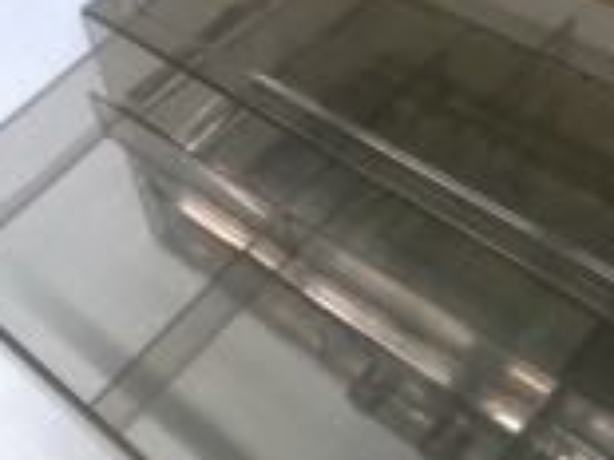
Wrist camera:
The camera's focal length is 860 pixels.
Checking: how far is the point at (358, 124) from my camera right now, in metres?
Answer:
The camera is 0.211 metres from the point at (358, 124).
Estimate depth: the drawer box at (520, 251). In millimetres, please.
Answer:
The camera is 173 millimetres from the drawer box at (520, 251).
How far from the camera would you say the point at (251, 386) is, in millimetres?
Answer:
Approximately 273 millimetres.
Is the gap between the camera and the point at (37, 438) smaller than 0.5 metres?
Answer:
Yes
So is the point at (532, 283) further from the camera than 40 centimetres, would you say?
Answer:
No
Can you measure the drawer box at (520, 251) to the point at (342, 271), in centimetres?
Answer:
Best guess: 4.6 centimetres.
